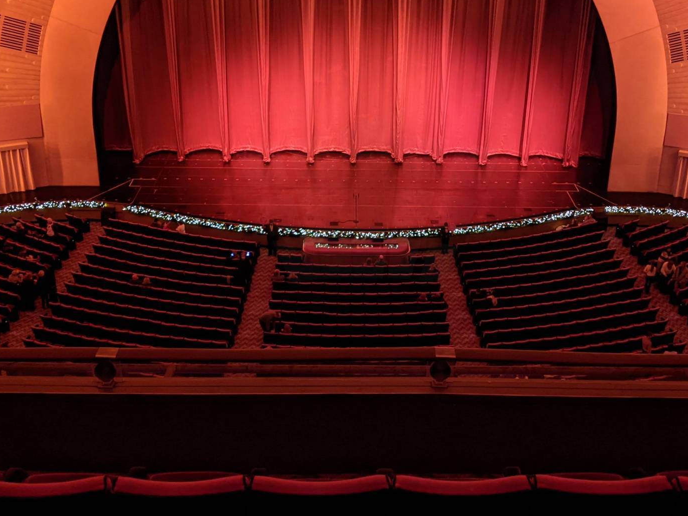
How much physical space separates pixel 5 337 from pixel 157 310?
208cm

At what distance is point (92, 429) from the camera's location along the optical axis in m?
3.96

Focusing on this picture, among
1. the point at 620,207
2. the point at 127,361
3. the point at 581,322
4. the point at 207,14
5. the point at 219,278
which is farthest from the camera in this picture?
the point at 207,14

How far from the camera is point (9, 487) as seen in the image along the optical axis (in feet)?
11.9

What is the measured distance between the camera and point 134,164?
63.7 ft

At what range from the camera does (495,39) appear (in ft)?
61.0

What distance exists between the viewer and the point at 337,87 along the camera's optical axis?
19418 millimetres

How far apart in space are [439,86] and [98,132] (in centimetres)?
891

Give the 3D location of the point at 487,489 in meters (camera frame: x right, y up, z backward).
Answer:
(0.71, -1.13, -3.61)

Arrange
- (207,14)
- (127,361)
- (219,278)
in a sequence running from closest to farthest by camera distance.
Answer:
(127,361), (219,278), (207,14)

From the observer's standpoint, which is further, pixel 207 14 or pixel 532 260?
pixel 207 14

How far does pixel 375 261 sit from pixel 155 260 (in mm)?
4035

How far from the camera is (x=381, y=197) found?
17010mm

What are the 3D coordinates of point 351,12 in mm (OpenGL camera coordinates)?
(196, 6494, -18465)

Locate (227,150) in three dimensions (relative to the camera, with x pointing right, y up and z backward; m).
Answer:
(-3.18, 2.96, -19.55)

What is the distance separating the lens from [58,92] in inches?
669

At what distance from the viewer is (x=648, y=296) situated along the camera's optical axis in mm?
11731

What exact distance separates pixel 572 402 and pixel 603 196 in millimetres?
14874

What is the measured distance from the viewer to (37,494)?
359cm

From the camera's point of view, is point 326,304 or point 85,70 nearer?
point 326,304

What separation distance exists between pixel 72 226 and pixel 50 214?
1.44 m

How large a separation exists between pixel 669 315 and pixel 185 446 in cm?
943
